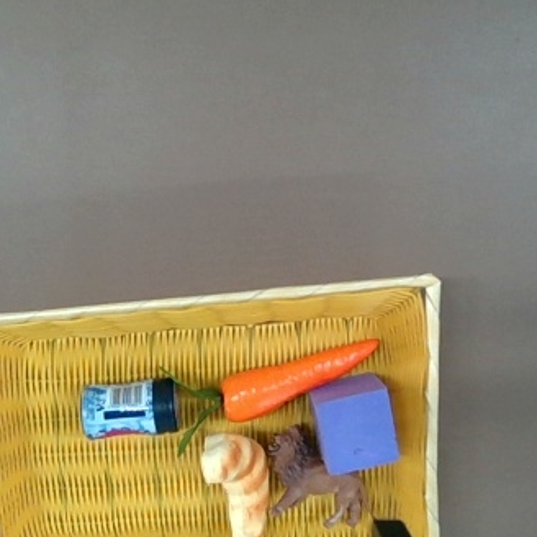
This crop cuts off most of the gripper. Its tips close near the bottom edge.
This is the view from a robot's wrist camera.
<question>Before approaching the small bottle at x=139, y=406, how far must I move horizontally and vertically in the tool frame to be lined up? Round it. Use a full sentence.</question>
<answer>To line the gripper up with the small bottle at x=139, y=406 in its own frame, it should move 6 centimetres left and 7 centimetres down.</answer>
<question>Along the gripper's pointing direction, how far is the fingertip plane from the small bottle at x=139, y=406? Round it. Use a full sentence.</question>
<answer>The axial distance from the jaws to the small bottle at x=139, y=406 is 35 centimetres.</answer>
